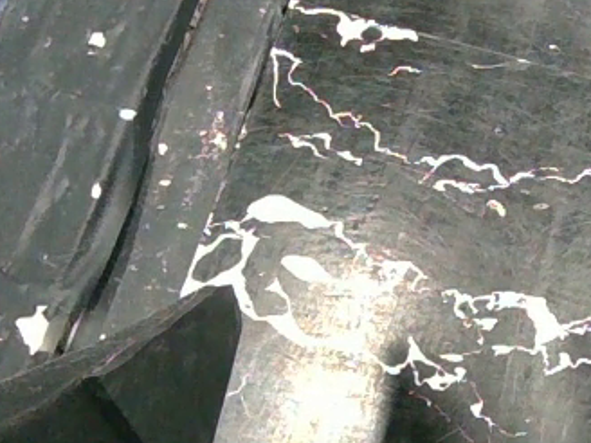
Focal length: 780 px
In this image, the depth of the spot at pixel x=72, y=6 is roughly 29 centimetres.
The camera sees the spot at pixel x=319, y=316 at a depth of 24 centimetres.
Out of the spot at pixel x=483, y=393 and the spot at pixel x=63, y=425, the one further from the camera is the spot at pixel x=483, y=393.
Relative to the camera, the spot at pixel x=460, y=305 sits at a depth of 23 centimetres.
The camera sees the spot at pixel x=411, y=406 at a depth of 22 centimetres.
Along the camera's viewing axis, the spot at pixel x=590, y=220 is 22 centimetres out.
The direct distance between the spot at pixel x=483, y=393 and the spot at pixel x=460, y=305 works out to 3 centimetres.
